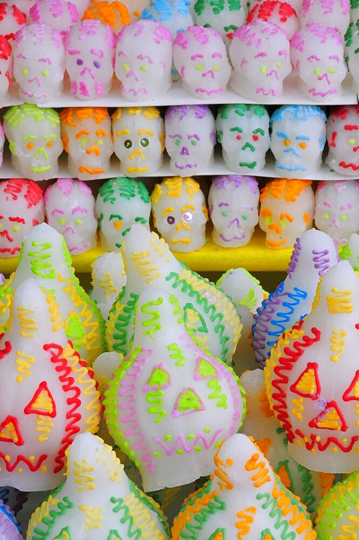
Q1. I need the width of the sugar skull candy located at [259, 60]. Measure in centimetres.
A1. 4.2

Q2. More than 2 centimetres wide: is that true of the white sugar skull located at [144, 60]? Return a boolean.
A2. True

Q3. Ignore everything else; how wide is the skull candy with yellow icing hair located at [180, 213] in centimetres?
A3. 4.0

